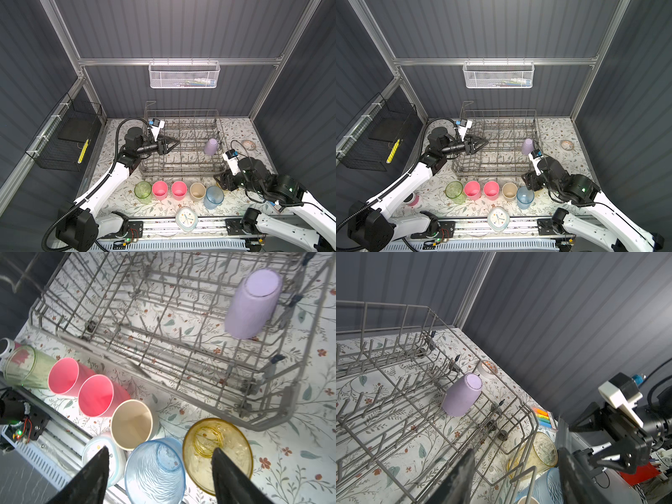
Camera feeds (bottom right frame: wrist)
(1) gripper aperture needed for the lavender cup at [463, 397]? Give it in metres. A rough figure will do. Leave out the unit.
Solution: 0.07
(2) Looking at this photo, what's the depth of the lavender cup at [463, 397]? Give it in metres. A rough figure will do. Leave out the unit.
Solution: 0.37
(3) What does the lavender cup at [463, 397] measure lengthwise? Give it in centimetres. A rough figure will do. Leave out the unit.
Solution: 13
